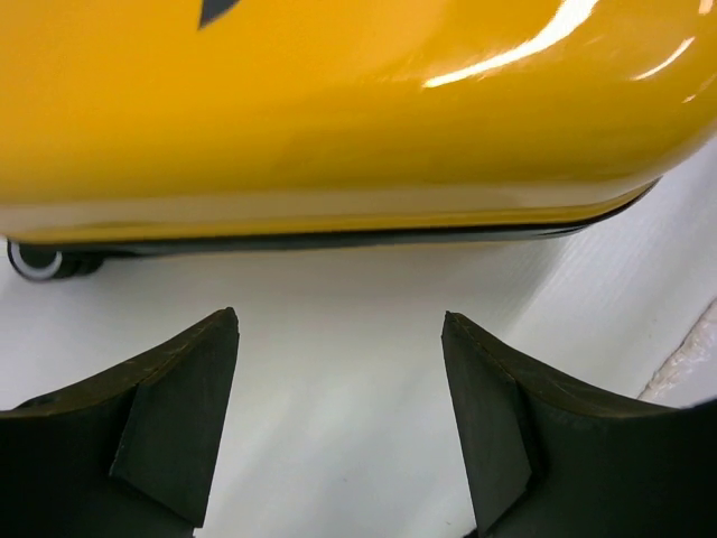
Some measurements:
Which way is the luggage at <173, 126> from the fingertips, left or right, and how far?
Left 6.1 centimetres.
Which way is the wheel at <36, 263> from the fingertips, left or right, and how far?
Left 26.2 centimetres.
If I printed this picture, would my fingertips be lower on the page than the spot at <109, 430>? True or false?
False.
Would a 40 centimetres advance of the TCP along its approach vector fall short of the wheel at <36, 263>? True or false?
False.
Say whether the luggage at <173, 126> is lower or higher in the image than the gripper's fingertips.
Higher.
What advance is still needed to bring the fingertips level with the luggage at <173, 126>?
Roughly 6.0 centimetres.
